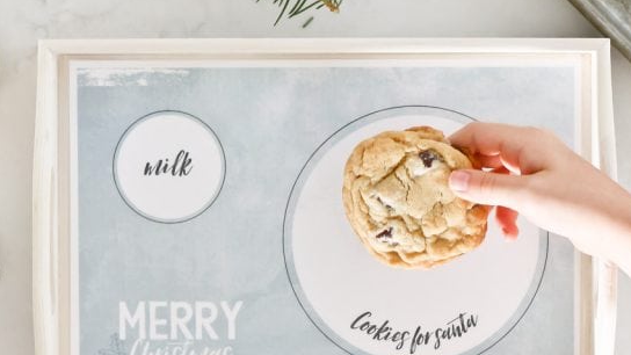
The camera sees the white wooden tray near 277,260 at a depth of 82 cm.
